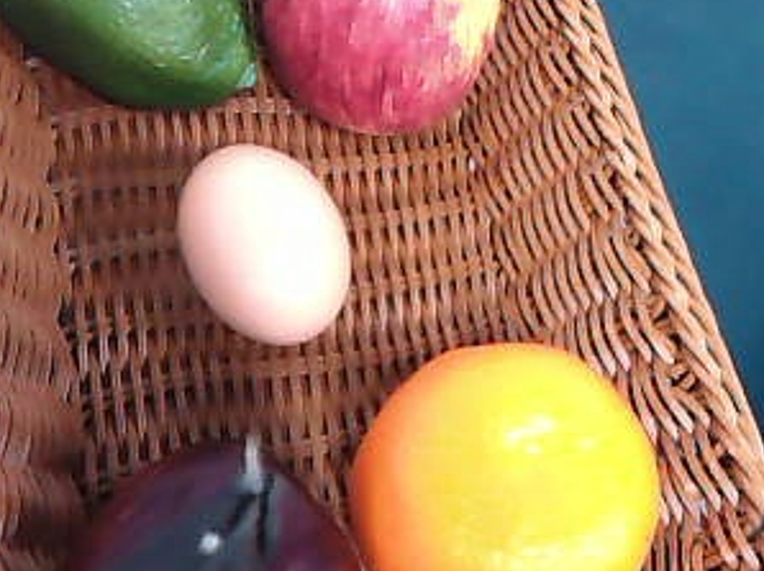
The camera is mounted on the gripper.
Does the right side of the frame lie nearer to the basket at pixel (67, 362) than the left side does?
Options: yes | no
no

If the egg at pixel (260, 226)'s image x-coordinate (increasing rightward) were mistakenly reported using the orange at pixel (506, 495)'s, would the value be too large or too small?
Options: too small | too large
too large

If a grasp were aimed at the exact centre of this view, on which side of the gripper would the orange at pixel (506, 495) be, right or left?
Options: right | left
right

